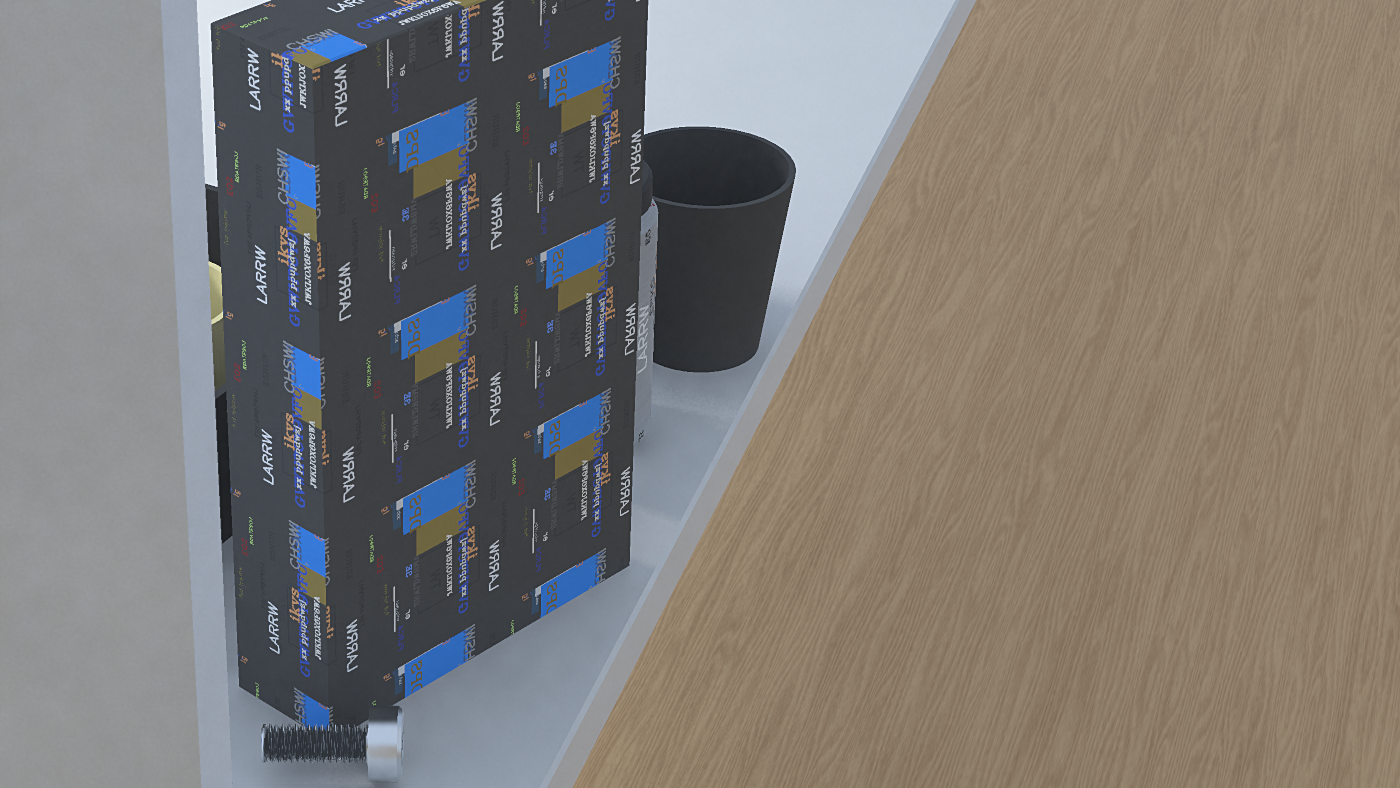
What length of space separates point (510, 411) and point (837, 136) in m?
0.537

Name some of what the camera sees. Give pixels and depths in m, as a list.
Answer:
- box (423, 329): 1.235 m
- cup (715, 242): 1.507 m

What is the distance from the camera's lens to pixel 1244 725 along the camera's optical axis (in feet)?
7.669

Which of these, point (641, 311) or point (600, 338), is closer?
point (600, 338)

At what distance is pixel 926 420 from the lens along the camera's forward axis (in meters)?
2.696

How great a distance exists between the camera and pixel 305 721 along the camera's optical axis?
129.3 cm

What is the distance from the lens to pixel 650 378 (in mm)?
1481

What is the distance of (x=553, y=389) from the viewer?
4.312 feet

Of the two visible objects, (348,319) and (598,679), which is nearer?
(348,319)

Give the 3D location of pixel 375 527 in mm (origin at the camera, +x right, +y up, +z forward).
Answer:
(-129, -53, 1258)

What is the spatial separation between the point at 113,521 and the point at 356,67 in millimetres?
370

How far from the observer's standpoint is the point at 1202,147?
3.173m

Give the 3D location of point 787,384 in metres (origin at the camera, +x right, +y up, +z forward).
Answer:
(0.076, 0.008, 2.738)

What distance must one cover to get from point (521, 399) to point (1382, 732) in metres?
1.211

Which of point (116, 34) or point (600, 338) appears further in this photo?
point (600, 338)

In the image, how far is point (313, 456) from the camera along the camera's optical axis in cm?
122.1

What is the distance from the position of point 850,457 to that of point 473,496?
1357 mm

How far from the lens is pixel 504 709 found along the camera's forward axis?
4.303ft
